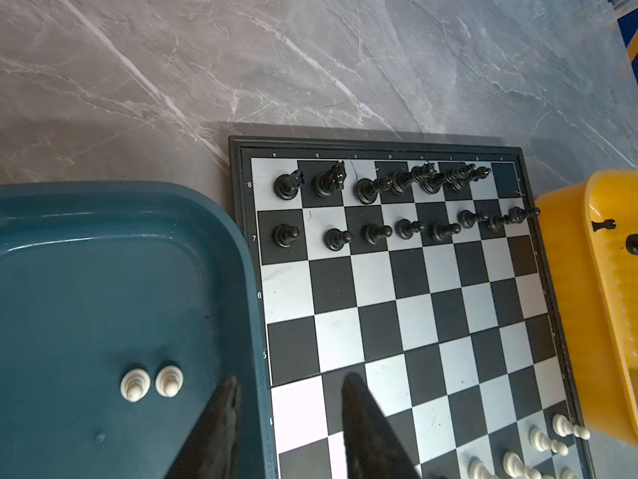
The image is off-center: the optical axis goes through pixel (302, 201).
Measured from the gripper fingertips, where does the tiny glossy white pawn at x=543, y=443 sit? Use millimeters and the camera axes x right, y down, z forward, and give x, y, z. (211, 140, 192)
